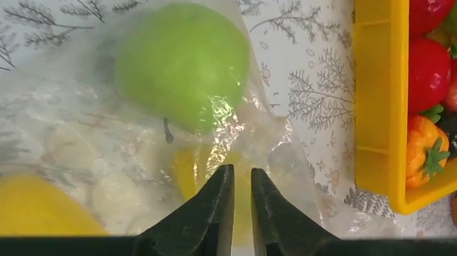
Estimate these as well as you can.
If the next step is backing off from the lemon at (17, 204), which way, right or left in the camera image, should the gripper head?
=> right
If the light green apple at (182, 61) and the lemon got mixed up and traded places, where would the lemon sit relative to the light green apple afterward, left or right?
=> right
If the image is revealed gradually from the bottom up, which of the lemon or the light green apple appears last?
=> the light green apple
